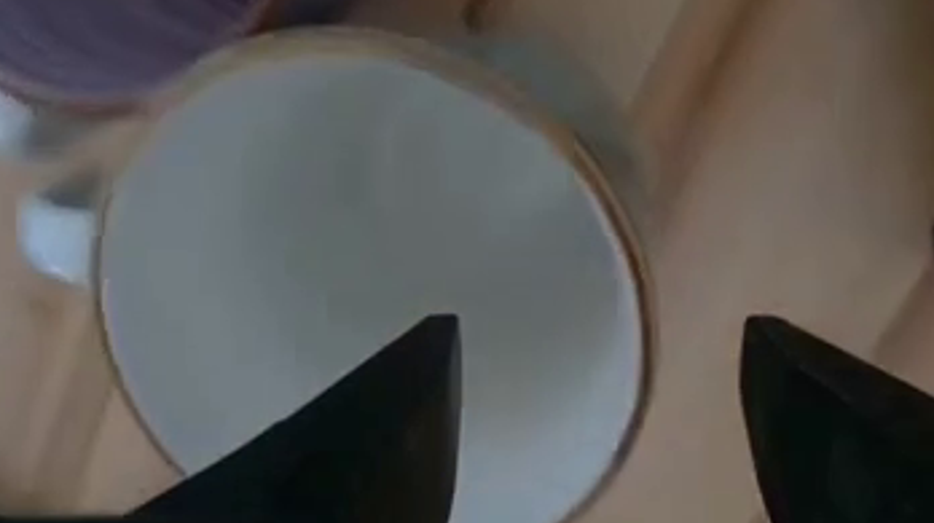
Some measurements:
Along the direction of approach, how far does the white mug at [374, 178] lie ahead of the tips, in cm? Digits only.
2.8
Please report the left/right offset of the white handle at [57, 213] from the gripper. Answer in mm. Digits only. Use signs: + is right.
-102
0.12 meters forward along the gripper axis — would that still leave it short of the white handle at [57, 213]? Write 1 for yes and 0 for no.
0
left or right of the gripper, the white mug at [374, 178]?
left
